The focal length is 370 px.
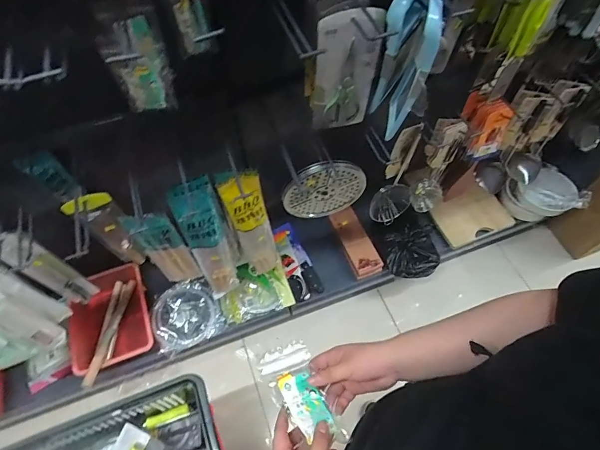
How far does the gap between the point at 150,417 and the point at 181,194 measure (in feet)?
1.615

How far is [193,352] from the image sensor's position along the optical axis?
1.316 meters

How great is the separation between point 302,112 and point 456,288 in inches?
48.63

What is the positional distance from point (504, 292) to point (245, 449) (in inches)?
52.53

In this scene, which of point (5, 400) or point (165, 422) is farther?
point (5, 400)

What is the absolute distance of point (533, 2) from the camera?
1.954 feet

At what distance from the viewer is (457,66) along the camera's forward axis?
96.5 cm

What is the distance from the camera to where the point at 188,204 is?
80.0cm

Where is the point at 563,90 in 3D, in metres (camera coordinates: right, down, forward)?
(0.657, -0.335, 0.926)

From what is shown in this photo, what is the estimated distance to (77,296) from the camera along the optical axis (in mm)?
990

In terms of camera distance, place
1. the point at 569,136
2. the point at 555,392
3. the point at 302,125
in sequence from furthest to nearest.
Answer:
the point at 569,136
the point at 302,125
the point at 555,392

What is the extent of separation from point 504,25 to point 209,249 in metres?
0.795

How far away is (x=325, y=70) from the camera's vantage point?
69.6 centimetres

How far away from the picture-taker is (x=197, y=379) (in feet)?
2.512

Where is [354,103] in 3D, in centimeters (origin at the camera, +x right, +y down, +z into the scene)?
(11.2, -25.2, 76.9)

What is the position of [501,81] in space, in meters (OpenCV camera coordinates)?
(0.452, -0.322, 0.833)

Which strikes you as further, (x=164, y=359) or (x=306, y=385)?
(x=164, y=359)

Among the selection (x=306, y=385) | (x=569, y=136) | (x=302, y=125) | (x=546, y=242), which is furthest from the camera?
(x=546, y=242)

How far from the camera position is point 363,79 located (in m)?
0.743

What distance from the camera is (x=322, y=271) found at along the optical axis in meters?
1.408

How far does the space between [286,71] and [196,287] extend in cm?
82.6

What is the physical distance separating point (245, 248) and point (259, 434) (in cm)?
73.2

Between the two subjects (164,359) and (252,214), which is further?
(164,359)
